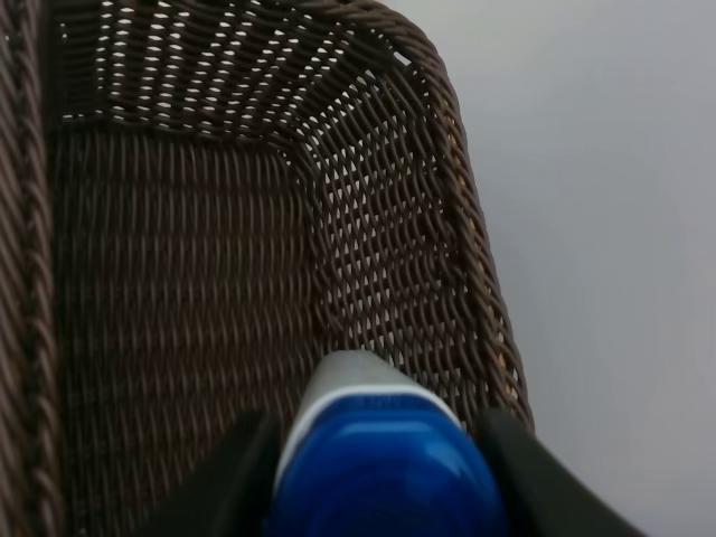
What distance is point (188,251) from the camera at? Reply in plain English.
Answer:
Point (188,251) sits 329 millimetres from the camera.
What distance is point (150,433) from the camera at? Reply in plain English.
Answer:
Point (150,433) sits 297 millimetres from the camera.
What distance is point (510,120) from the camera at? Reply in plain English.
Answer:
Point (510,120) sits 419 millimetres from the camera.
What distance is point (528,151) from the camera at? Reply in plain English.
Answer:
Point (528,151) sits 412 millimetres from the camera.
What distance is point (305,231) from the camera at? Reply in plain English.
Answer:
Point (305,231) sits 372 millimetres from the camera.
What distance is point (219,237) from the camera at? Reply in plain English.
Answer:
Point (219,237) sits 341 millimetres from the camera.
